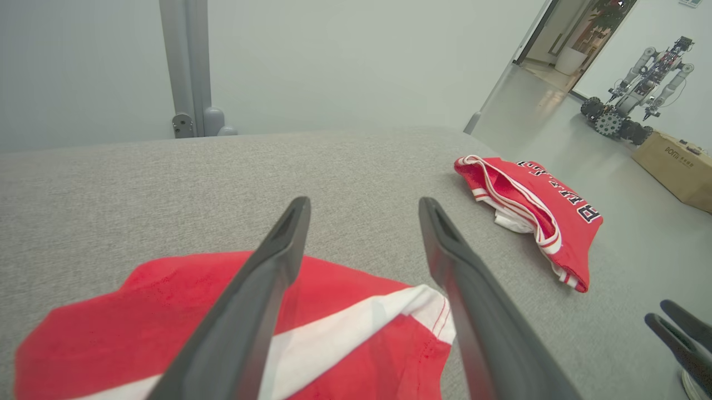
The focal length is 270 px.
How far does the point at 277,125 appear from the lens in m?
0.658

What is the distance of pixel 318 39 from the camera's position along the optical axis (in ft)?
1.830

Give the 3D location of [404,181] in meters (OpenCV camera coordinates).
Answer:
(0.058, -0.013, 0.327)

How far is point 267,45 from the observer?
0.525m

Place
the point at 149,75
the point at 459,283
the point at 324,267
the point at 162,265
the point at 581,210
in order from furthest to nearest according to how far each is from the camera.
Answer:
the point at 149,75 > the point at 581,210 > the point at 324,267 > the point at 162,265 > the point at 459,283

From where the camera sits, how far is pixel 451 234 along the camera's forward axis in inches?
3.55

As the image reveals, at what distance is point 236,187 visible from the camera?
9.45 inches

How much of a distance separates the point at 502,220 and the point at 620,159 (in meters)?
2.526

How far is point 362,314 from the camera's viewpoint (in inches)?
7.21

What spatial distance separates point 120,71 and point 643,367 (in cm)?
78.6

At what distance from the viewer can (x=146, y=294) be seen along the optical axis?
15.3 centimetres

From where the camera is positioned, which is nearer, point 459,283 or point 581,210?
point 459,283

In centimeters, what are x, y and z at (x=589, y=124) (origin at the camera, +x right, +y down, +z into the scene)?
(226.7, -66.6, 255.6)

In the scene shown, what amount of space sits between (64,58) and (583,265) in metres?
0.742

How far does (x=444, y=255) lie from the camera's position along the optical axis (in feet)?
0.275

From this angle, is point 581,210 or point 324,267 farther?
point 581,210

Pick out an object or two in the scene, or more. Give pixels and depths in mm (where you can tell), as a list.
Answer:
- cardboard box (676, 167)
- garment (378, 361): 169 mm

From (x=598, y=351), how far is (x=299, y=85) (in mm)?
644
